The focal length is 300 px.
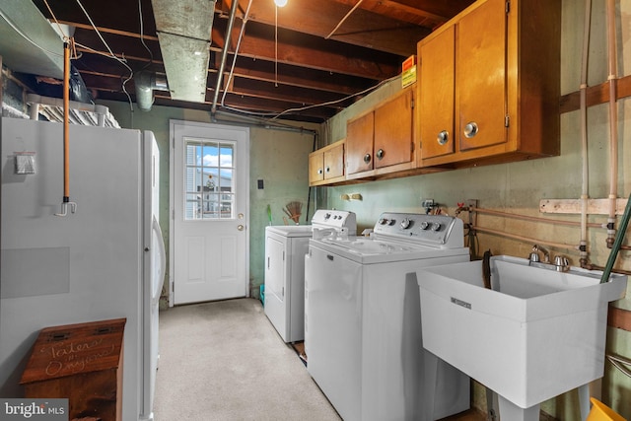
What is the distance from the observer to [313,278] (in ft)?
6.98

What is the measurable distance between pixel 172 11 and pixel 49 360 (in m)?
1.76

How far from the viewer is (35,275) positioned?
1345 mm

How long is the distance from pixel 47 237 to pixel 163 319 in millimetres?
2272

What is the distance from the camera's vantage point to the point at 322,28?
79.3 inches

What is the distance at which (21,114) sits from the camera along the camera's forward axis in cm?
179

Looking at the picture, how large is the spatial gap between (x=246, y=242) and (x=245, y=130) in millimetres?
1500

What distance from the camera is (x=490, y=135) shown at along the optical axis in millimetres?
1413

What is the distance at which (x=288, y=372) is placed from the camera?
230 cm

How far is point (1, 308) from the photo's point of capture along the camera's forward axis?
131 centimetres

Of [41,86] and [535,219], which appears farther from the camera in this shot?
[41,86]

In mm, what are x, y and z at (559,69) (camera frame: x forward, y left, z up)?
(1497, -1236, 714)

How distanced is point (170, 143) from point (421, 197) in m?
3.01

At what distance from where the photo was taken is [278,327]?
2.93 m

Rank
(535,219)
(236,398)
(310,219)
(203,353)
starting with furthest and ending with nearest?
(310,219)
(203,353)
(236,398)
(535,219)

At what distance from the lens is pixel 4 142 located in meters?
1.27

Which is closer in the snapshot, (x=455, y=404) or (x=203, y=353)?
(x=455, y=404)

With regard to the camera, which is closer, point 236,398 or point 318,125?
point 236,398

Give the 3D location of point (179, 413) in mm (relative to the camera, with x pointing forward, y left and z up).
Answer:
(1860, 853, -1278)

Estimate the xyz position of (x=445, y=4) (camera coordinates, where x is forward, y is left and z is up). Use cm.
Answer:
(187, -82, 130)

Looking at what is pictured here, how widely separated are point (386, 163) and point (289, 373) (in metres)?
1.77

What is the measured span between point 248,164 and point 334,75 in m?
1.66

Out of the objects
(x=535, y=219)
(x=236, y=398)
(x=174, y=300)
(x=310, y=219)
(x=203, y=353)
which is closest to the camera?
(x=535, y=219)
